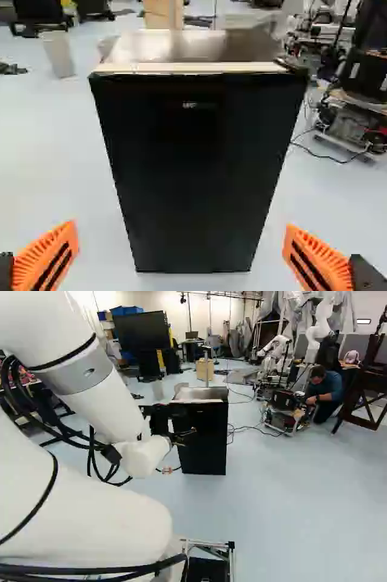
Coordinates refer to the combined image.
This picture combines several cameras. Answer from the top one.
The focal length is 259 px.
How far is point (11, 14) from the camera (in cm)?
517.2
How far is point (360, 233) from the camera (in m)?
1.21
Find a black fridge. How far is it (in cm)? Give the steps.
Pixel: (194, 166)
Endpoints: (106, 150), (286, 150)
Apparent span = 286 − 106 = 180 px
Actual span ≈ 45.4 cm
Distance from the camera = focal length × actual span / apparent span = 259 × 45.4 / 180 = 65.3 cm
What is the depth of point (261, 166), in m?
0.69
